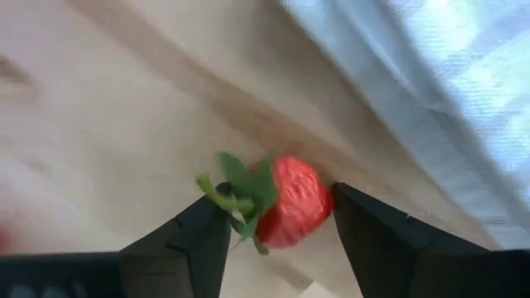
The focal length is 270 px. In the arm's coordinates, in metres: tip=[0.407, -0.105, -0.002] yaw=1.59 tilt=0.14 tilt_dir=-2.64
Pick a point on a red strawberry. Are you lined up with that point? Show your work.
Red strawberry: pixel (285, 203)
Where the gripper would land: (289, 193)
Gap right in the image ≈ -0.001 m
Gap up in the image ≈ 0.002 m
Image right, in the arm's axes = (cos(yaw), sin(yaw)) = (cos(1.59), sin(1.59)) = (-0.019, 1.000)
Image up, in the arm's axes = (-sin(yaw), cos(yaw)) = (-1.000, -0.019)
Move = gap right * image right + gap up * image up = -0.001 * (-0.019, 1.000) + 0.002 * (-1.000, -0.019) = (-0.002, -0.001) m
Target = tip + move = (0.407, -0.105) + (-0.002, -0.001) = (0.405, -0.106) m
Length of the move = sqrt((-0.002)^2 + (-0.001)^2) = 0.002 m
Lined up (within 0.02 m)? 0.002 < 0.02, so yes
